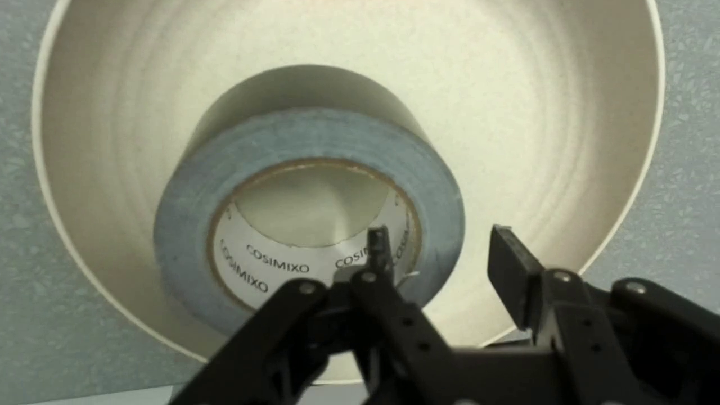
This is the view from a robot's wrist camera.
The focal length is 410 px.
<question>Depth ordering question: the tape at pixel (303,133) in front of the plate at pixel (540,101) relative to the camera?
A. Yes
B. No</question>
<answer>A.</answer>
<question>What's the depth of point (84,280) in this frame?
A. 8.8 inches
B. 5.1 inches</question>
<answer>A.</answer>
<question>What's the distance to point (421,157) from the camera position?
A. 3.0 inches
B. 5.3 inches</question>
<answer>B.</answer>
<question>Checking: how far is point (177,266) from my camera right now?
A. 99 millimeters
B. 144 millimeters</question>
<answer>B.</answer>
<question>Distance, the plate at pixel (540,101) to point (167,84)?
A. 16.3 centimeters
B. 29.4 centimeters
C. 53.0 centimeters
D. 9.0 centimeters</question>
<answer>A.</answer>
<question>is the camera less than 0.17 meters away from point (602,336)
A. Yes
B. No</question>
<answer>A.</answer>
